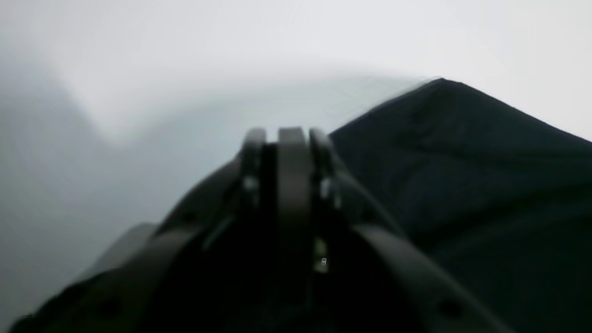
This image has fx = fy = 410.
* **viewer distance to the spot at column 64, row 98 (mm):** 204
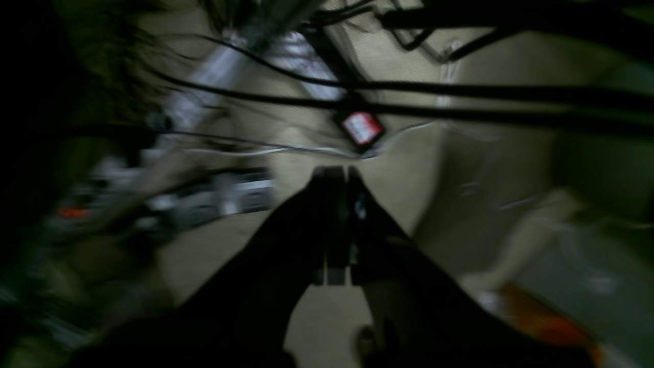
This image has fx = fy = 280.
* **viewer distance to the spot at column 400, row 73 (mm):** 324
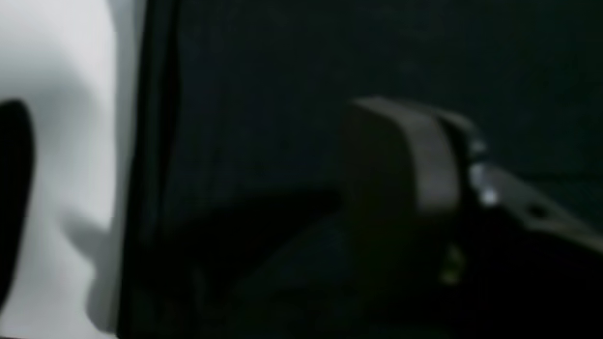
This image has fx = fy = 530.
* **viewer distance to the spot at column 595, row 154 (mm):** 237
